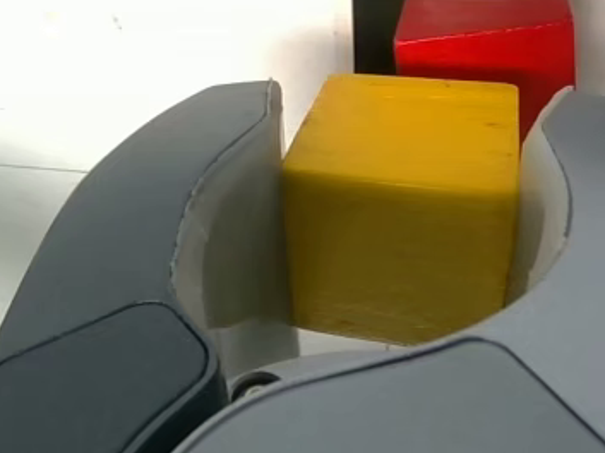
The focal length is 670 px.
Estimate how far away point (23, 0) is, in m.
0.222
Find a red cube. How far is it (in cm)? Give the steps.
Position in the image: (485, 28)
Opposite edges: (398, 71), (573, 45)
Span in the image = √((573 - 398)² + (71 - 45)²) = 177 px
Actual span ≈ 3.8 cm
Distance from the camera = focal length · actual span / span in the image = 670 · 3.8 / 177 = 14.4 cm
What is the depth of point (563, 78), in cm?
15.0
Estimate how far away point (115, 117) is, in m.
0.239
